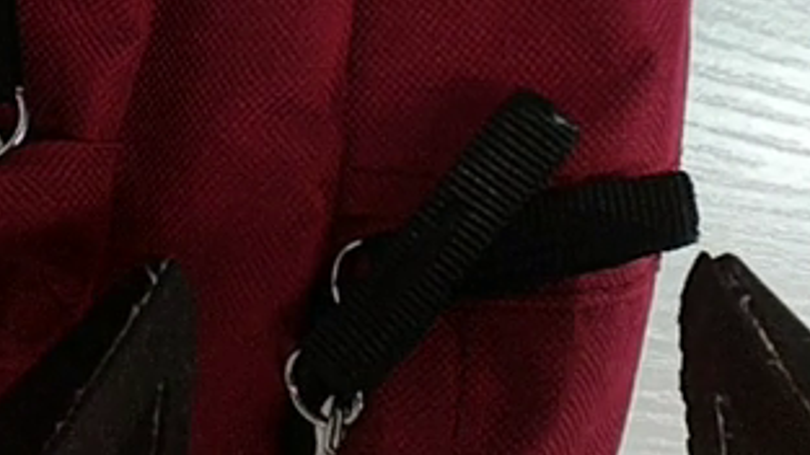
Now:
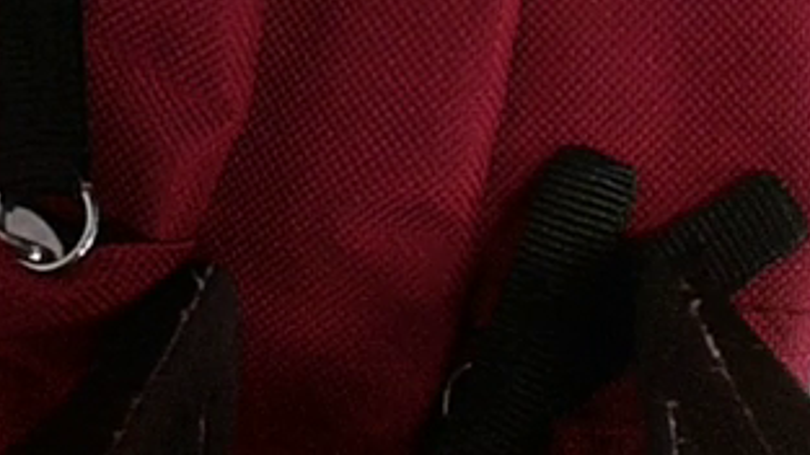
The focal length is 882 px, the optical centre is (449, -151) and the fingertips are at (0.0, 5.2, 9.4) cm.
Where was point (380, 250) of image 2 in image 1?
[260, 143]
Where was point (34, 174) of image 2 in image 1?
out of view
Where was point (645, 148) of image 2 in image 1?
[473, 37]
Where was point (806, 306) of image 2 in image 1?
[633, 171]
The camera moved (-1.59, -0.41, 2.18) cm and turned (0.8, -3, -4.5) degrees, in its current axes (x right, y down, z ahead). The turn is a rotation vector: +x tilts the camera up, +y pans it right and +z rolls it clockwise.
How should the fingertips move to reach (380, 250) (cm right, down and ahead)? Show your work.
Match in image 1: (260, 143)
Lens distortion: too large to triangulate
Estimated depth: about 9.1 cm
Right of the camera: about -0.8 cm
Down from the camera: about 4.5 cm
From the fingertips = (right, down, depth) - fingertips = (-0.8, 4.5, 9.1) - (0.0, 5.2, 9.4) = (-0.8, -0.7, -0.3) cm
Is that point where the fingertips would close? yes
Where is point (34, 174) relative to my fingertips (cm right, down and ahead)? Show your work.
Match in image 1: out of view, so can't triangulate
Estimated depth: about 8.3 cm
Right of the camera: about -4.5 cm
Down from the camera: about 3.5 cm
From the fingertips = (right, down, depth) - fingertips = (-4.5, 3.5, 8.3) - (0.0, 5.2, 9.4) = (-4.5, -1.7, -1.1) cm
Is that point where the fingertips would close? no
